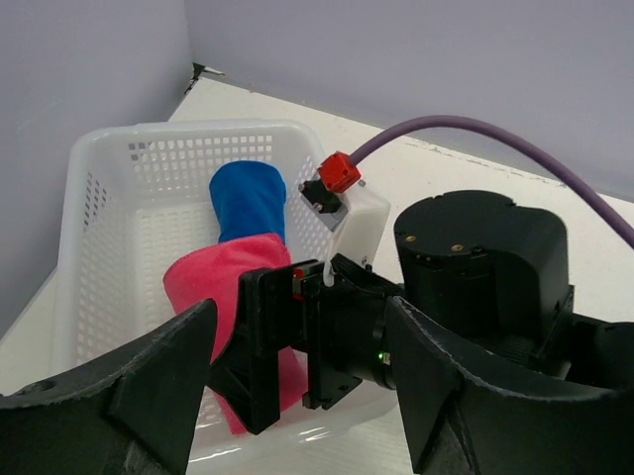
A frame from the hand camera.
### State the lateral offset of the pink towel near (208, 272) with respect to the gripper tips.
Left by 9.2 centimeters

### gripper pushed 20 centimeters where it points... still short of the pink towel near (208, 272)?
No

